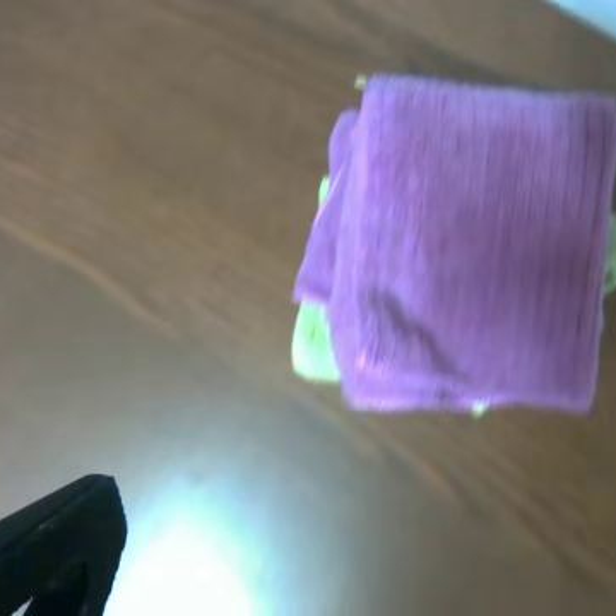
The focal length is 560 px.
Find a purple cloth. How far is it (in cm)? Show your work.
Pixel: (479, 243)
Edges: (449, 411), (482, 86)
Size in the image = √((482 − 449)² + (411 − 86)²) = 327 px
Physical size ≈ 16.4 cm
Depth = focal length × physical size / size in the image = 560 × 16.4 / 327 = 28.1 cm
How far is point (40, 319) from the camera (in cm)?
37.5
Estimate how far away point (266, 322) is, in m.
0.378
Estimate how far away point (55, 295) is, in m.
0.377
